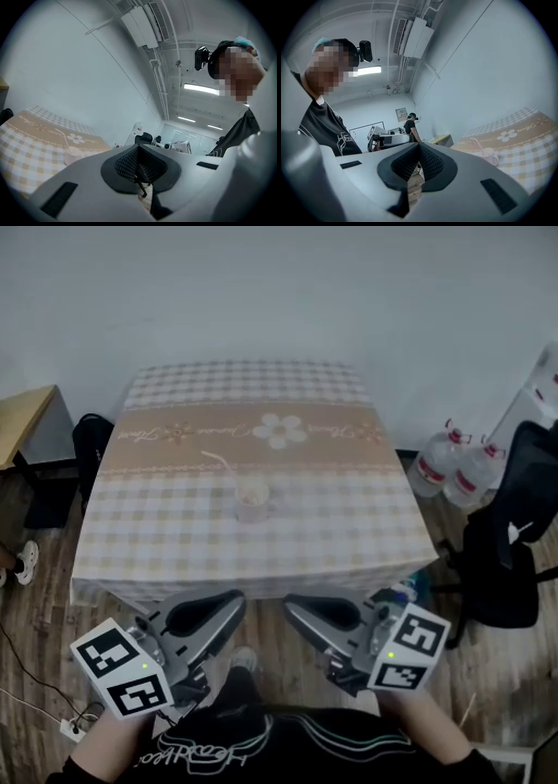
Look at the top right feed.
What is the depth separation between the point at column 468, row 115 and the point at column 383, row 70, the farther of the two?
A: 130 centimeters
B: 279 centimeters
C: 190 centimeters
D: 89 centimeters
Answer: D
Not the pixel distance, the real one: how far is the point at column 383, row 70 from the point at column 418, row 76?
A: 130 centimeters
B: 258 centimeters
Answer: A
How far from the camera would you say the point at column 401, row 64 is?
A: 127 centimeters
B: 180 centimeters
Answer: B
Is the point at column 449, row 133 more remote from the camera than the point at column 418, row 76?
A: Yes
B: No
Answer: B
Say the depth of the point at column 427, row 121.
A: 518 centimeters
B: 1140 centimeters
C: 236 centimeters
Answer: C
Tell me how far it is between the point at column 401, row 64 and the point at column 441, row 72.
A: 68 centimeters
B: 247 centimeters
C: 129 centimeters
Answer: C
